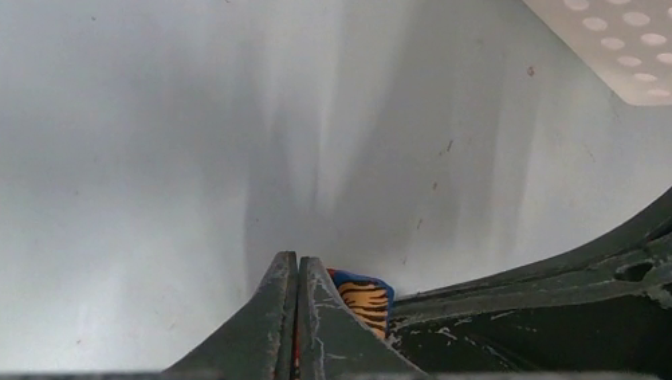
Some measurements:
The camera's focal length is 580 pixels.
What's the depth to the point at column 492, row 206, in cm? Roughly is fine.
around 24 cm
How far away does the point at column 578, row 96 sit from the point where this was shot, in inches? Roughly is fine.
around 11 in
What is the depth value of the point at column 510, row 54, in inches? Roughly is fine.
around 9 in
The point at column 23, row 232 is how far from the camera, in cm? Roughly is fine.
around 13 cm
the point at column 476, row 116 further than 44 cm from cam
no
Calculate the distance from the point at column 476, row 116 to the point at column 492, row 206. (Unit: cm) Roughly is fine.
around 4 cm
